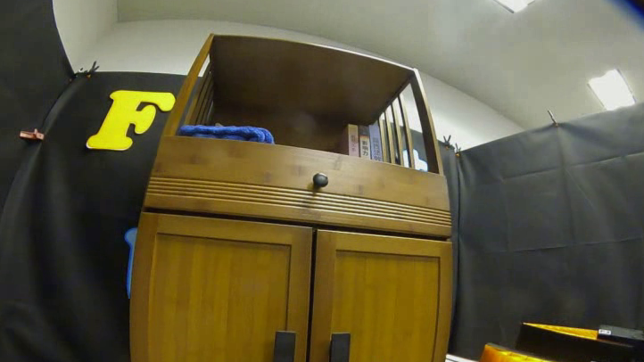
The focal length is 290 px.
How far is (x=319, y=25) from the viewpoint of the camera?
1.914 metres

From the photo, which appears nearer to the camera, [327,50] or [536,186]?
[327,50]

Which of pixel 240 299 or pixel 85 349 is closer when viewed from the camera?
pixel 240 299

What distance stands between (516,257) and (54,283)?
182.2 cm

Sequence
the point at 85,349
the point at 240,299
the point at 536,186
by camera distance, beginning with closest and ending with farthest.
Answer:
the point at 240,299 < the point at 85,349 < the point at 536,186

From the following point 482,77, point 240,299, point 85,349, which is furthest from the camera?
point 482,77

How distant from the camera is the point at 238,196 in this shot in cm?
44.8

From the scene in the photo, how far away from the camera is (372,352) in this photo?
39.8cm

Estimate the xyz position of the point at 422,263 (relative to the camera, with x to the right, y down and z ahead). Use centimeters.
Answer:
(19.3, 16.8, 49.4)

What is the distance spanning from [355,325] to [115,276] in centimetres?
75.4

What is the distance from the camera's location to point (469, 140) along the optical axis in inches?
76.69

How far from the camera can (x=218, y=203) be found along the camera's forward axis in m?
0.433

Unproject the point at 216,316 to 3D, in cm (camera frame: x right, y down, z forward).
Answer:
(-15.8, 22.6, 35.8)

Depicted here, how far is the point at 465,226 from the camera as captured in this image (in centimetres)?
133.0

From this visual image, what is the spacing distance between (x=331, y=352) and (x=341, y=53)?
83.9cm

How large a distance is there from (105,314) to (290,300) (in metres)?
0.699

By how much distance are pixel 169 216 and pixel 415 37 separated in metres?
2.300

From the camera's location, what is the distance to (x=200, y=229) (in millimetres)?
406

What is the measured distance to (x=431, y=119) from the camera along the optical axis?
70.5cm

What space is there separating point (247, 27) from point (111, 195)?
4.967 feet

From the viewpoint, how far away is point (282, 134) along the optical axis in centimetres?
100.6

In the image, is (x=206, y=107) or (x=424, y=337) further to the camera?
(x=206, y=107)

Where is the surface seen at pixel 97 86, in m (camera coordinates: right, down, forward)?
(-0.951, -0.554, 0.917)
